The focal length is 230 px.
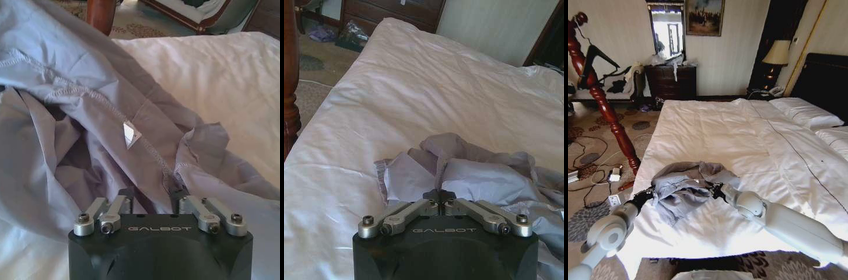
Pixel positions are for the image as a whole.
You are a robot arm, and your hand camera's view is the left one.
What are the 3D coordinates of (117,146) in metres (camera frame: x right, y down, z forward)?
(-0.025, 0.008, 0.260)

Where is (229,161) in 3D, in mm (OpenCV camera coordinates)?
(157, 38, 399)

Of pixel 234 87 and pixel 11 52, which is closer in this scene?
pixel 11 52

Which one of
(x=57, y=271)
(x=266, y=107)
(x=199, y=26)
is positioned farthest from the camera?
(x=199, y=26)

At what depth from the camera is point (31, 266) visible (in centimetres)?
22.0

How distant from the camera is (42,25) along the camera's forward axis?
0.303 metres

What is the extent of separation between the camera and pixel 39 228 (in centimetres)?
23.0

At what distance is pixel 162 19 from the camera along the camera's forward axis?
361.5 cm

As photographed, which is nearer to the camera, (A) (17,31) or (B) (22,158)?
(B) (22,158)

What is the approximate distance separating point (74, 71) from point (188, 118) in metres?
0.216

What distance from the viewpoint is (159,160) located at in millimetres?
284

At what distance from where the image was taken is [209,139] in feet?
1.209

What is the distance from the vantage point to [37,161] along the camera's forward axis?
0.245m

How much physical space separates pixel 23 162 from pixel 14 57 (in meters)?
0.157

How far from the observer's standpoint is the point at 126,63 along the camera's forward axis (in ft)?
1.327

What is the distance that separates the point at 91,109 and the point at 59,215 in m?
0.124

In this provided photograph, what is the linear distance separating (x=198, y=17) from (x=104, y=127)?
10.151ft
